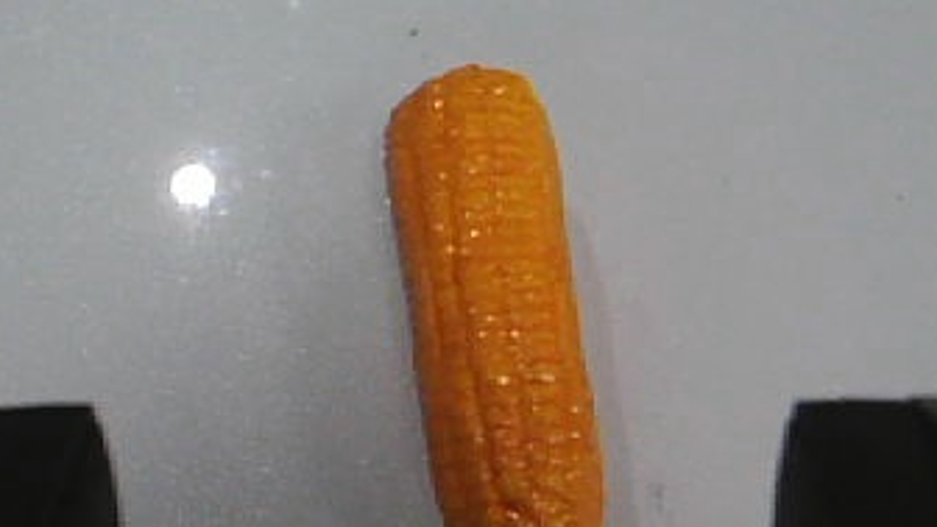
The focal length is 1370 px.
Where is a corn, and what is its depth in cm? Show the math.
Location: (467, 143)
Edges: (417, 362), (579, 337)
Size in pixels = √((579 - 417)² + (362 - 337)²) = 164 px
Actual size ≈ 3.7 cm
Depth = focal length · actual size / size in pixels = 1370 · 3.7 / 164 = 30.9 cm
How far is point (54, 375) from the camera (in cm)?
35.3
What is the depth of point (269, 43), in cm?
40.5
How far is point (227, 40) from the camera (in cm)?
40.6
